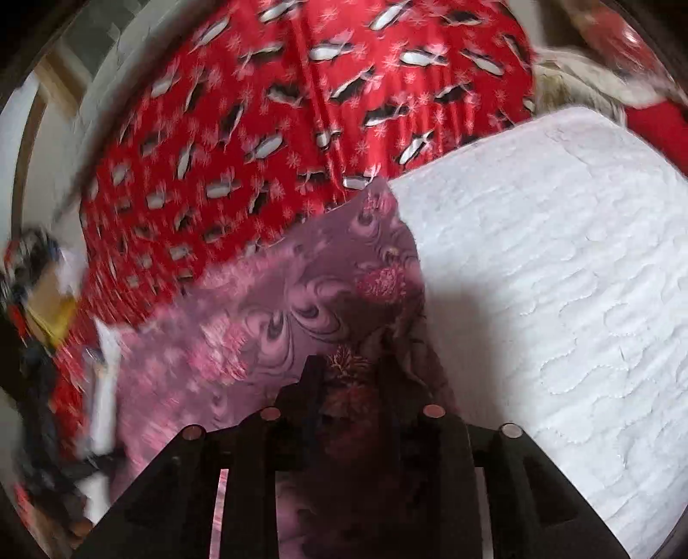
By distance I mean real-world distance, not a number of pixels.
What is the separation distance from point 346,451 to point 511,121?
0.37 metres

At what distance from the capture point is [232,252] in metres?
0.37

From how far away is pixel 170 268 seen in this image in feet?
1.26

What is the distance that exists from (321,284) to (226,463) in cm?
10.7

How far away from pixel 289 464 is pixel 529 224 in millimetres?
164

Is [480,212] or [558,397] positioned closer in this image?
[558,397]

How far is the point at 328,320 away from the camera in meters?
0.13

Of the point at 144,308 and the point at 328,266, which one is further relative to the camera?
the point at 144,308

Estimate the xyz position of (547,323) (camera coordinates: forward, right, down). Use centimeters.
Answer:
(9.4, 8.9, 1.3)

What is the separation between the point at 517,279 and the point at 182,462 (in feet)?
0.51

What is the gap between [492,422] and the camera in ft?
0.29

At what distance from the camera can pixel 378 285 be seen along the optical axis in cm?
13.7

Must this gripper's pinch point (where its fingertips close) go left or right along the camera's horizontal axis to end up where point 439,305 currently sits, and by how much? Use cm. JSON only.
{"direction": "right", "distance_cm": 4.6}

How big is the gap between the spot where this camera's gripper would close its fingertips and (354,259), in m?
0.06

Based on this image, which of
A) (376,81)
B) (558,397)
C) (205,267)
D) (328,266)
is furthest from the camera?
(205,267)

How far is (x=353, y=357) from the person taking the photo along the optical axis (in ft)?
0.39

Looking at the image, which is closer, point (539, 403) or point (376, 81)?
point (539, 403)

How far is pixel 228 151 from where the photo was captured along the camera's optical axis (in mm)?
257

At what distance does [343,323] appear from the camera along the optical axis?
0.13 m

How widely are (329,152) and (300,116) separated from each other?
55mm

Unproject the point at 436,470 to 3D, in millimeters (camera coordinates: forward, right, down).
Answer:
(54, 22, 45)

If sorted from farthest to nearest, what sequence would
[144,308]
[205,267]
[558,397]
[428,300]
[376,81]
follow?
1. [144,308]
2. [205,267]
3. [376,81]
4. [428,300]
5. [558,397]

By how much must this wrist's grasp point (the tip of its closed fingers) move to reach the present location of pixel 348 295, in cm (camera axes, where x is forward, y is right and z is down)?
(1.0, -0.1, -3.6)

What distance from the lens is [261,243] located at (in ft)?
1.20

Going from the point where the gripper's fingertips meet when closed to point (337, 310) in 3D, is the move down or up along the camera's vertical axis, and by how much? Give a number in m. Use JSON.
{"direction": "up", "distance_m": 0.028}

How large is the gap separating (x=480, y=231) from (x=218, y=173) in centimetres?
29.8

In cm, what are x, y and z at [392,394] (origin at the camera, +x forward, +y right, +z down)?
(8.8, 1.5, 3.5)
